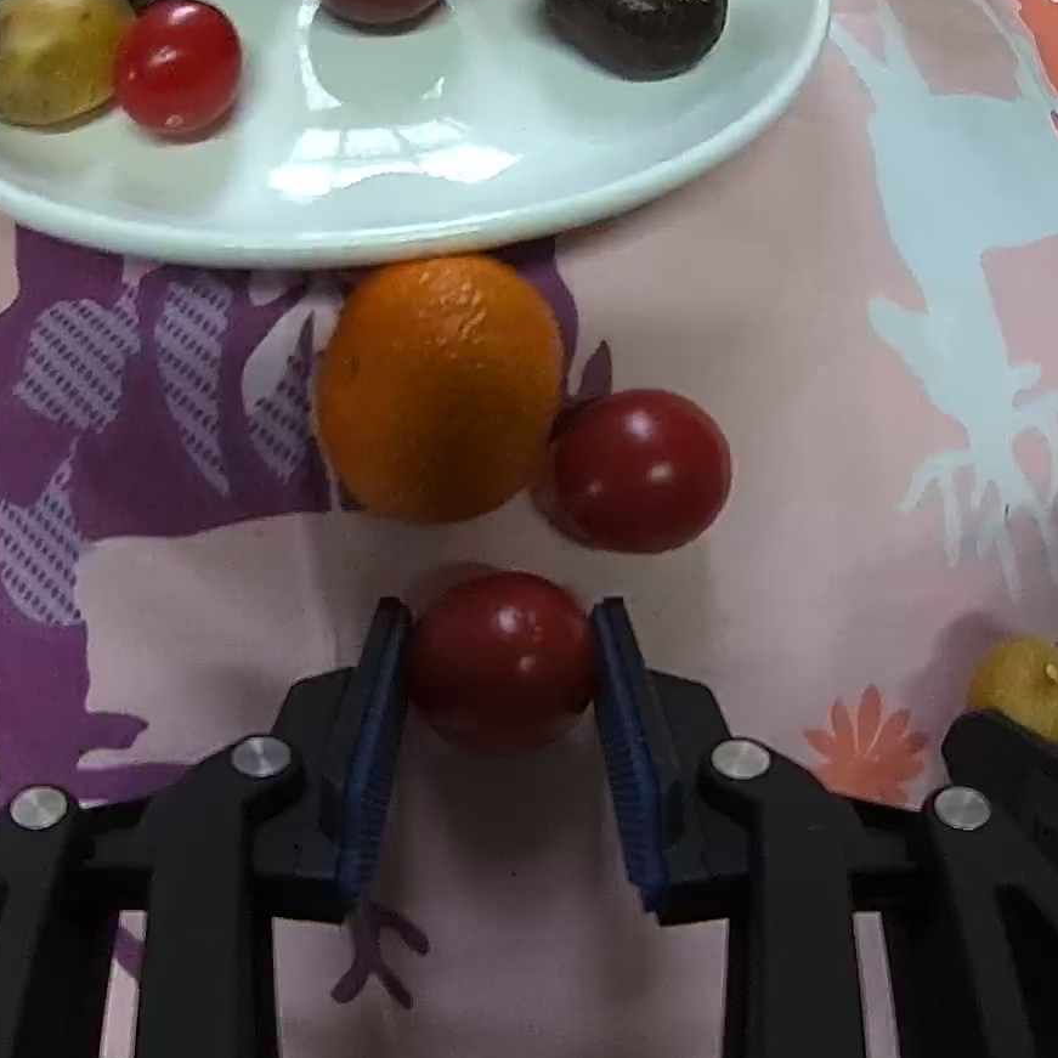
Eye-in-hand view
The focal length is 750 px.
**Nudging the small yellow fruit located at (1027,678) so it sits nearer the image's vertical centre line means moving it which way, left or right?
A) left B) right**
A)

**Which is horizontally closer to the right edge of the image, the small yellow fruit located at (1027,678) or the orange fruit located at (439,388)?
A) the small yellow fruit B) the orange fruit**
A)

